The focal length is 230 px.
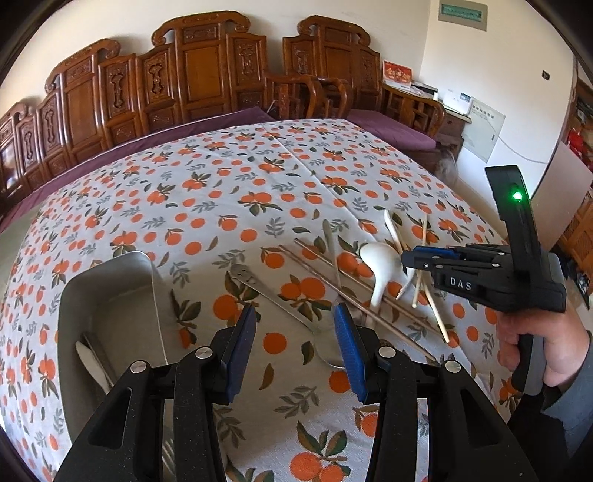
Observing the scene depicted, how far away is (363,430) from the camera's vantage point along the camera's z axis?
0.139m

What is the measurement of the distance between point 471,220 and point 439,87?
1742 millimetres

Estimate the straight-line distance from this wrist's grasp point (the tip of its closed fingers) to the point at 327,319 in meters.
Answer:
0.089

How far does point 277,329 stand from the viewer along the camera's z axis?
0.200 meters

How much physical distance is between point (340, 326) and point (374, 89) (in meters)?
1.680

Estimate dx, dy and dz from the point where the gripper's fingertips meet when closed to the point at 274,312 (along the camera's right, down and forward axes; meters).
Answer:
(-0.021, 0.023, 0.080)

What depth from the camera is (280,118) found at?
3.053 ft

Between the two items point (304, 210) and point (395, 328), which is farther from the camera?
point (304, 210)

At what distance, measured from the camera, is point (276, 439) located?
0.133 meters

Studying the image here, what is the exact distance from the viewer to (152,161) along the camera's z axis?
413 millimetres

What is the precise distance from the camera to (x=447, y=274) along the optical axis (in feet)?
0.487

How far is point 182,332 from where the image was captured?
188 millimetres

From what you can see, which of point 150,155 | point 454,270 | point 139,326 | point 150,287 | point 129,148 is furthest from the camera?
point 129,148

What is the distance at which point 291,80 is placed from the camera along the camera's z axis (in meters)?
0.724

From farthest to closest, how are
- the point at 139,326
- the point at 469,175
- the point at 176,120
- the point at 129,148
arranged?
the point at 469,175 → the point at 176,120 → the point at 129,148 → the point at 139,326

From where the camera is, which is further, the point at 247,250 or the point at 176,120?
the point at 176,120

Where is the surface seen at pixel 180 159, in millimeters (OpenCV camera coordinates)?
(-245, -197, 411)

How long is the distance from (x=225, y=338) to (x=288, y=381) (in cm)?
11.1

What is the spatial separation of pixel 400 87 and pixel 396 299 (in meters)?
1.748

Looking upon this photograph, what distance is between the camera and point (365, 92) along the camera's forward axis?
1.206 metres

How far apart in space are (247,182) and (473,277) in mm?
333

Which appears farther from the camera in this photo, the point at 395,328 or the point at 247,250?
the point at 247,250

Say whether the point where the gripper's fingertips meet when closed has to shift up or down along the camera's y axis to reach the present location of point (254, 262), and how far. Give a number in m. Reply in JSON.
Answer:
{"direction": "up", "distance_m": 0.023}

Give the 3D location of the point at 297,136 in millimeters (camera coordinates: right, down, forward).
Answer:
(3, -280, 504)

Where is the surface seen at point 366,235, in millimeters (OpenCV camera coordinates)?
(92, -22, 288)

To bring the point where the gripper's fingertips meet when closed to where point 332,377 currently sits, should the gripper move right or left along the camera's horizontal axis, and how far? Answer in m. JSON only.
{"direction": "right", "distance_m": 0.031}

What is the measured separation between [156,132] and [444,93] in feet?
6.531
